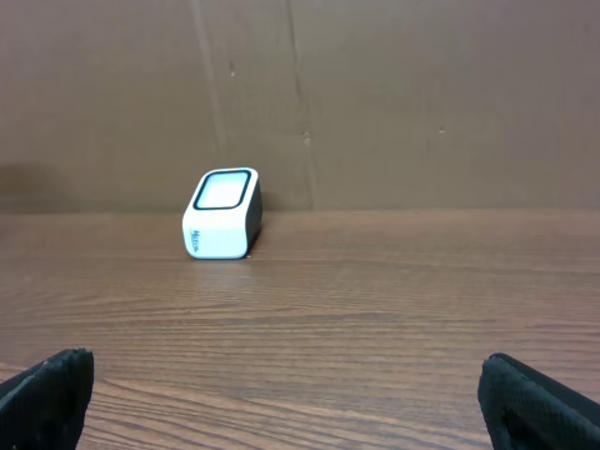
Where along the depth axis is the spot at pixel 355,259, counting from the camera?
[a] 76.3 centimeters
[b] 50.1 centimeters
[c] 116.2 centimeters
b
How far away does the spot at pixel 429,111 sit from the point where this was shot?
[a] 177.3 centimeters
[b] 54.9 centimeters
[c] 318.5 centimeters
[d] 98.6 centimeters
b
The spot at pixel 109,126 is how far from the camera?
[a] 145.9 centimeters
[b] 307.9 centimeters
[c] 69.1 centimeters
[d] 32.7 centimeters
c
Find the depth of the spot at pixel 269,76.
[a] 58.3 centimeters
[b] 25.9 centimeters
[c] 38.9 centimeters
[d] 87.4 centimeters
a
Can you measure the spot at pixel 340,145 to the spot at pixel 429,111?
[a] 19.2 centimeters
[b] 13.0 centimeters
b
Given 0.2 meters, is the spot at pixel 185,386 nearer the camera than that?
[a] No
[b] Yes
a
